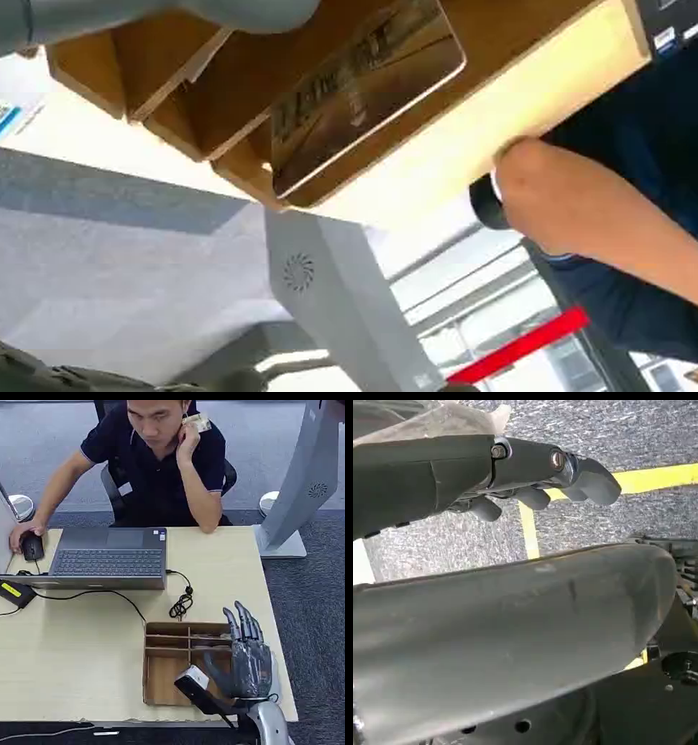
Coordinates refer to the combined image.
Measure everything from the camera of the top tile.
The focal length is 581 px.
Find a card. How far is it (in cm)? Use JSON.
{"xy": [369, 88], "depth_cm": 14.1}
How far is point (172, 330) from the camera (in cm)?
308.6
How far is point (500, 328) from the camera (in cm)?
343.7
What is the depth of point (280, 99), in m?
0.167
